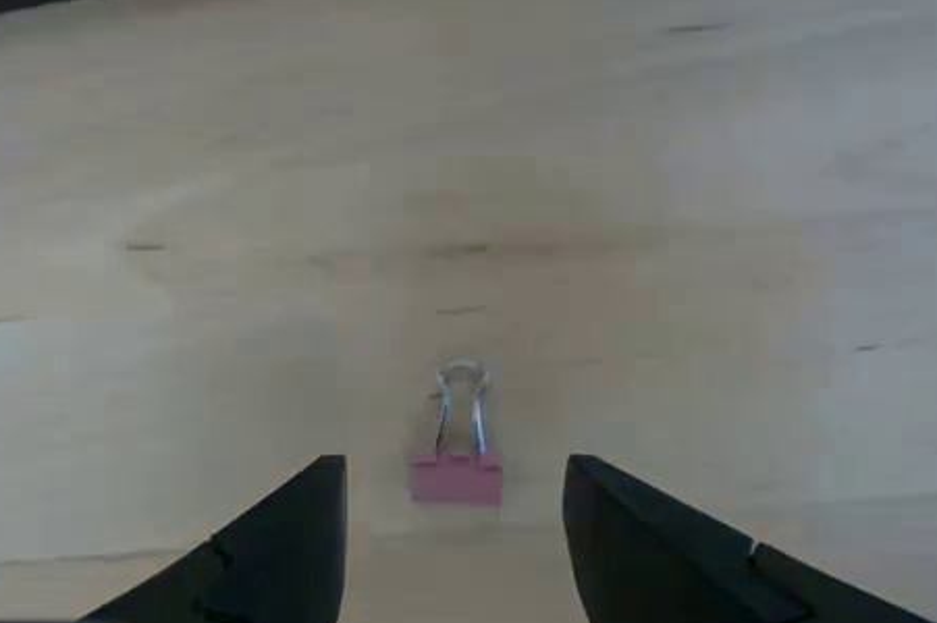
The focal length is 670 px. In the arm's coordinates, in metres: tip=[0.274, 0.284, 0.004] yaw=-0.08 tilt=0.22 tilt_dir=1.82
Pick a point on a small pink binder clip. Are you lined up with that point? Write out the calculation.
Small pink binder clip: pixel (456, 466)
Going straight down, the gripper lands at: (437, 470)
Error right in the picture ≈ 0.003 m
Error up in the picture ≈ 0.000 m
Picture right, in the arm's axes = (cos(yaw), sin(yaw)) = (cos(-0.08), sin(-0.08)) = (0.997, -0.080)
Picture up, in the arm's axes = (-sin(yaw), cos(yaw)) = (0.080, 0.997)
Move = error right * picture right + error up * picture up = 0.003 * (0.997, -0.080) + 0.000 * (0.080, 0.997) = (0.003, 0.000) m
New position = tip + move = (0.274, 0.284) + (0.003, 0.000) = (0.277, 0.284) m
Length of the move = sqrt(0.003^2 + 0.000^2) = 0.003 m
Lined up (within 0.02 m)? 0.003 < 0.02, so yes
